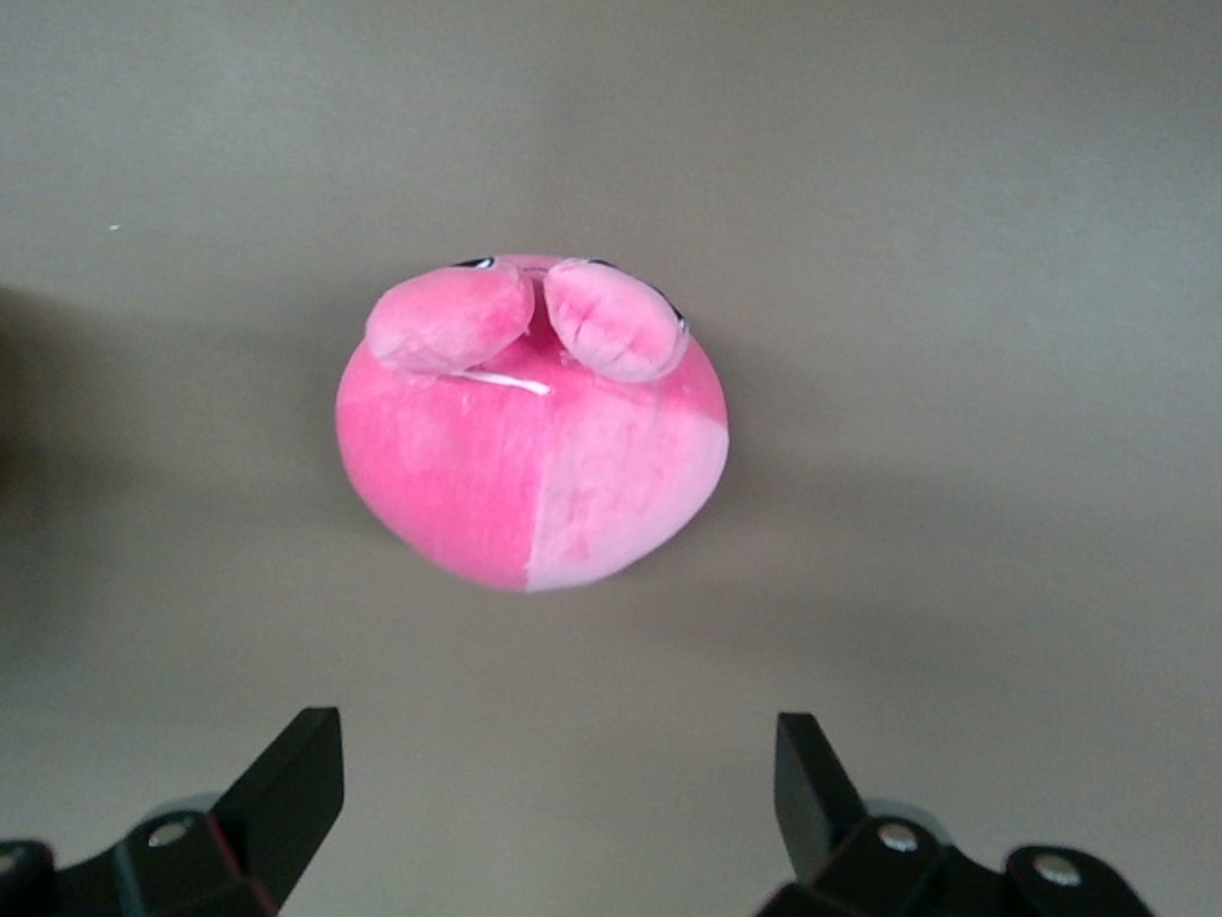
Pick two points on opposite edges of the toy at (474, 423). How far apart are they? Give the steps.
Actual size ≈ 18.1 cm
Edges: (337, 423), (726, 423)
Apparent size = 726 - 337 = 389 px
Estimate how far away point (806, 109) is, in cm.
39.3
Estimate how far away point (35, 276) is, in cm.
40.6
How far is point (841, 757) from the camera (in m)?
0.486
